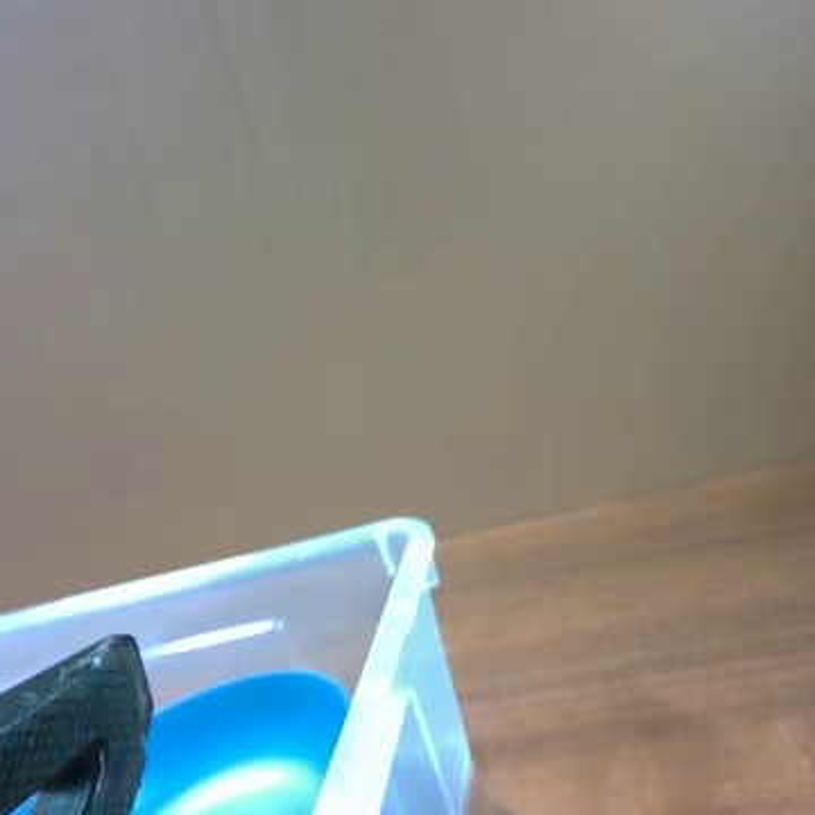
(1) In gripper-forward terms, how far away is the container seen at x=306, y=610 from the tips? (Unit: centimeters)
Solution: 23.9
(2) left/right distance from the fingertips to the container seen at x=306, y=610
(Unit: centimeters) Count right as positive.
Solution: -11.5
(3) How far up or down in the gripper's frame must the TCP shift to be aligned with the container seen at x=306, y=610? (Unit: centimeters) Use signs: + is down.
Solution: 19.2
